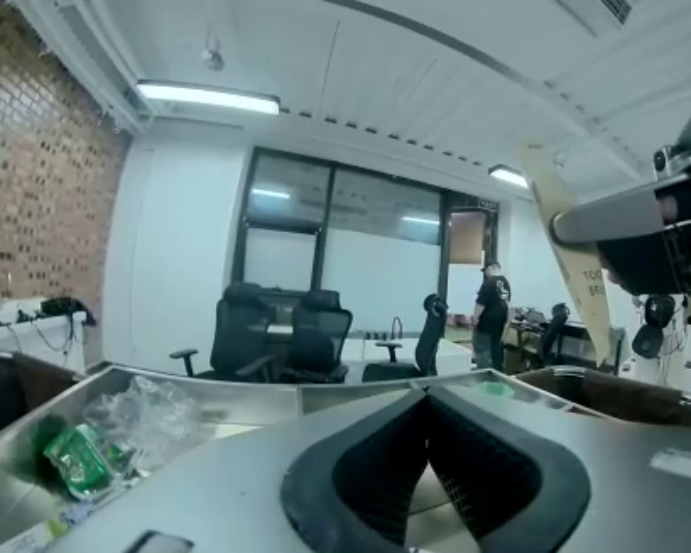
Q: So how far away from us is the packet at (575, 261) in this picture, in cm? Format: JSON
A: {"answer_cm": 12.7}
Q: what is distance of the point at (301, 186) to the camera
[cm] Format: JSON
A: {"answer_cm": 287.9}
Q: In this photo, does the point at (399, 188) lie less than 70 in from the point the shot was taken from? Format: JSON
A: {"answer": false}
